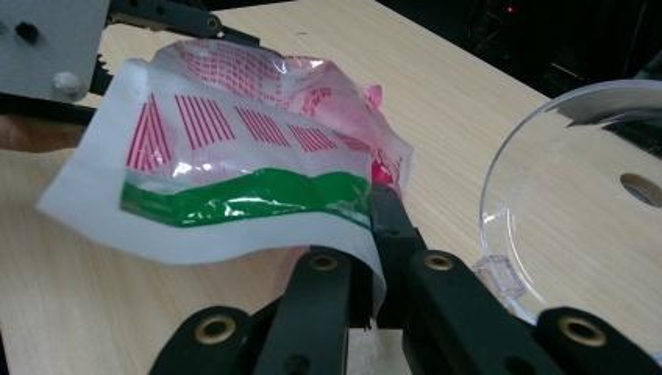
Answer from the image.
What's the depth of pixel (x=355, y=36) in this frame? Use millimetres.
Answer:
509 millimetres
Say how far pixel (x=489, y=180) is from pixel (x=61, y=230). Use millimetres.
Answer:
268 millimetres
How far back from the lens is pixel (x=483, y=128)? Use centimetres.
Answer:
39.2 centimetres
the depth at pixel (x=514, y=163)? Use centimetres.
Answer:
13.3 centimetres
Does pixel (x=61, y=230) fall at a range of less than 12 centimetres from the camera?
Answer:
No
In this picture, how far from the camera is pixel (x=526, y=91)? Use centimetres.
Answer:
47.6 centimetres
